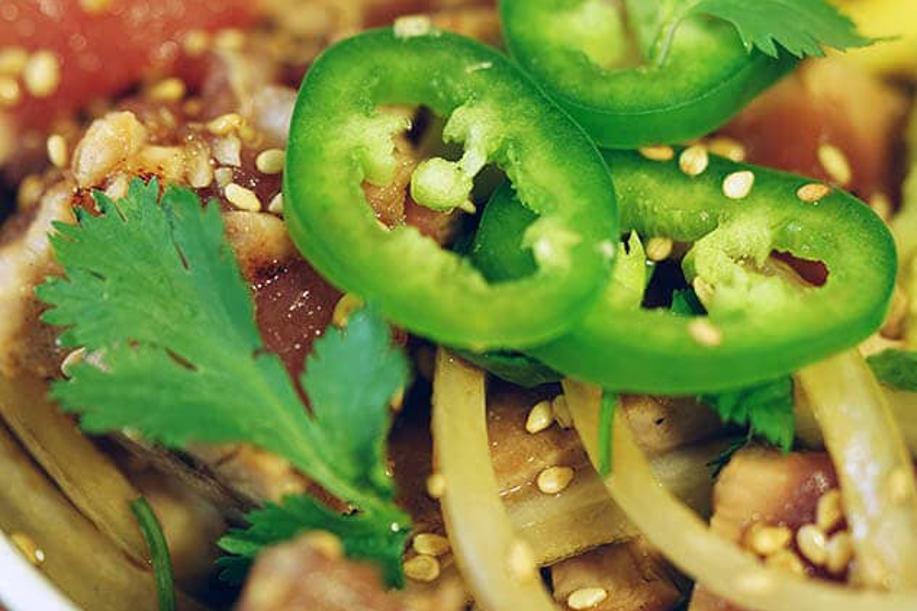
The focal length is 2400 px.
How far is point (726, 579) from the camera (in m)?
0.184
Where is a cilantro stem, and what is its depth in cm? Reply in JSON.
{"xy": [161, 588], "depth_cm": 19.6}
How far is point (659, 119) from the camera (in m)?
0.199
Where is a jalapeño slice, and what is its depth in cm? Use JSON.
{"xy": [479, 141], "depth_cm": 19.4}
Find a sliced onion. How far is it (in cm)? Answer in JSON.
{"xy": [890, 571], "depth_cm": 18.4}
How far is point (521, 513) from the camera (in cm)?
19.4
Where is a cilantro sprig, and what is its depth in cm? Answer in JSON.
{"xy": [221, 366], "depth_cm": 18.7}
